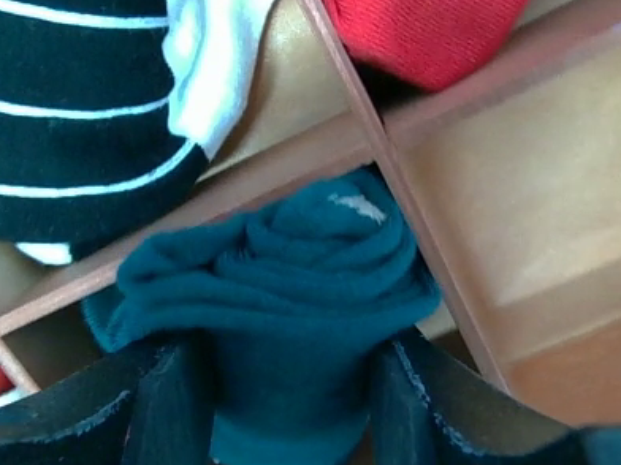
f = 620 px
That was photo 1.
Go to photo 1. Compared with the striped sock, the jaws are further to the right in the image.
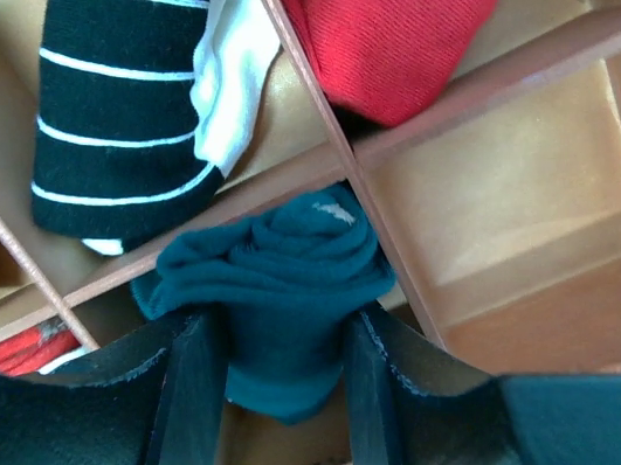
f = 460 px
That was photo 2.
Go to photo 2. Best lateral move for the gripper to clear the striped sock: right.
